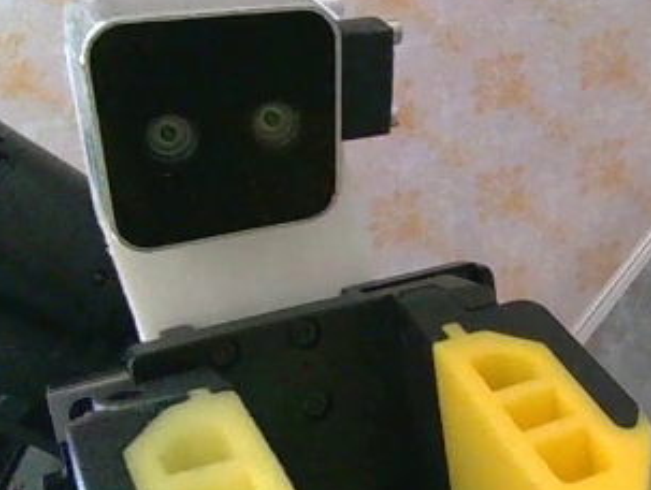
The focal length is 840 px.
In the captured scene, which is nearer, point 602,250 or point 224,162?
point 224,162

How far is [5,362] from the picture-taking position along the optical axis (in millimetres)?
237

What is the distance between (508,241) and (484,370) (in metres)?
0.601

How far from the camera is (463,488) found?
147 mm

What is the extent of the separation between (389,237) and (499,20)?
0.664 feet

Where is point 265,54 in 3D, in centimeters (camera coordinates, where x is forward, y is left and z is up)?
(15.1, 1.0, 3.3)

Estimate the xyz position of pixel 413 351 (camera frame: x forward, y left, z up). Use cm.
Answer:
(16.5, -1.8, -2.1)

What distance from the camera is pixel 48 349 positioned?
0.233 m

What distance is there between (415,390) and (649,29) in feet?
2.030

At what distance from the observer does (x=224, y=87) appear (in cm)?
15.1

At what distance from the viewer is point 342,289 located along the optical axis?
0.178m

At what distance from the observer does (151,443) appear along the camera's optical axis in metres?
0.131

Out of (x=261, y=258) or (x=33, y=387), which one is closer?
(x=261, y=258)

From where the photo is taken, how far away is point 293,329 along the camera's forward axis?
16.4cm

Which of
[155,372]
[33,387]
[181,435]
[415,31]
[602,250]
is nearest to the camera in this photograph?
[181,435]

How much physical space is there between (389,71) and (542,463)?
78mm

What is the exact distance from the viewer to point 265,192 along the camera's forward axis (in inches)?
6.47

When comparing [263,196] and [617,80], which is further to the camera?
[617,80]

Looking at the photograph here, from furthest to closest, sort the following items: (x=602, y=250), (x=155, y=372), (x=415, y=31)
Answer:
(x=602, y=250)
(x=415, y=31)
(x=155, y=372)

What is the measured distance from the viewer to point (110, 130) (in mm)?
148

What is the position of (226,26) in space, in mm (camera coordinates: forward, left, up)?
(146, 16, 36)

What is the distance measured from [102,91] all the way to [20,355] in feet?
0.369

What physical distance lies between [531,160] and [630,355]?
20.1 cm
